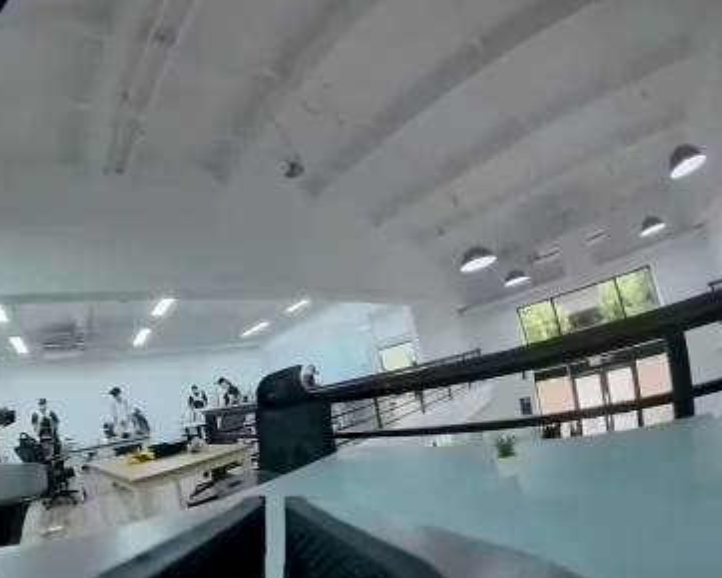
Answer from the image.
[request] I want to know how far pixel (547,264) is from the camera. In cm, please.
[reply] 613.8
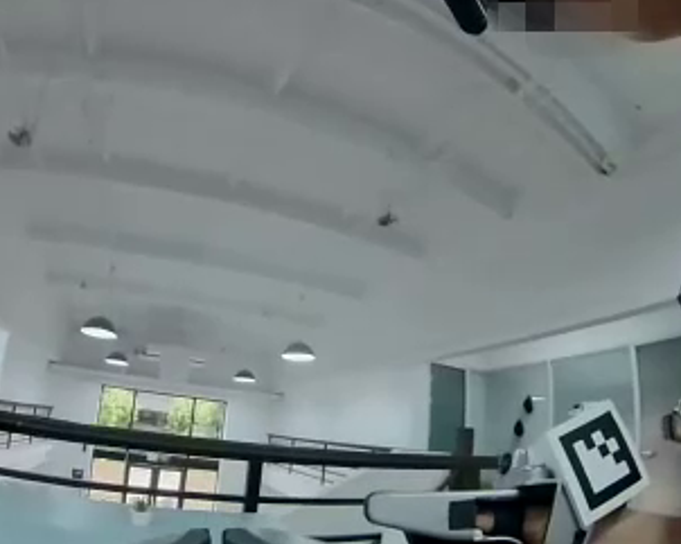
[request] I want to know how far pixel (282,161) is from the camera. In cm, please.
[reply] 355.6
